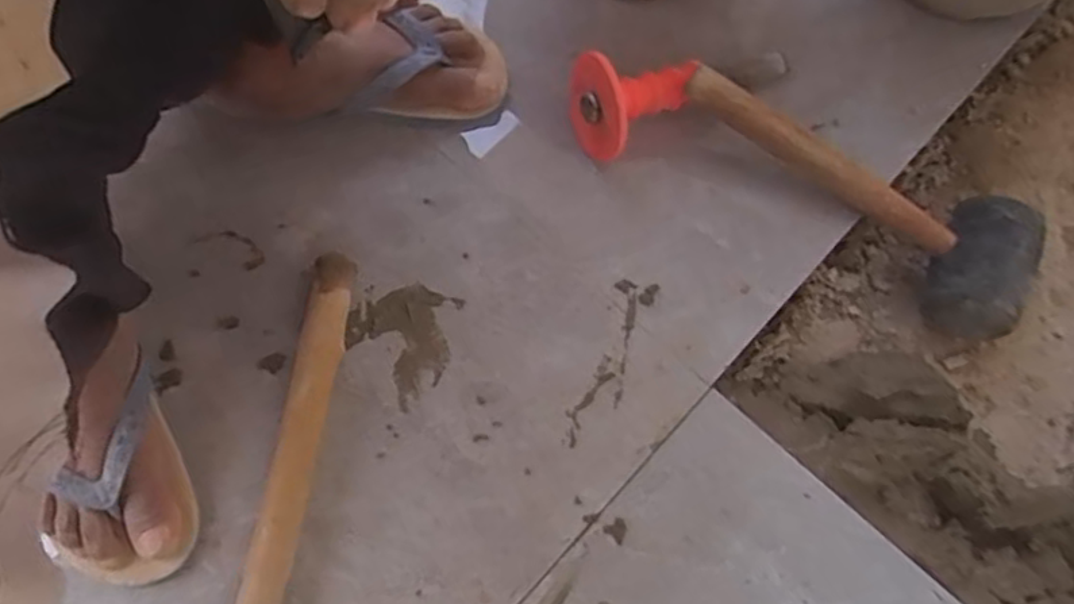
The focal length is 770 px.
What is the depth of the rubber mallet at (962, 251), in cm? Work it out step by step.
Edges: (688, 94), (1044, 247)
Actual size ≈ 29.0 cm
Size in the image = √((1044 − 688)² + (247 − 94)²) = 387 px
Depth = focal length × actual size ÷ size in the image = 770 × 29.0 ÷ 387 = 57.7 cm
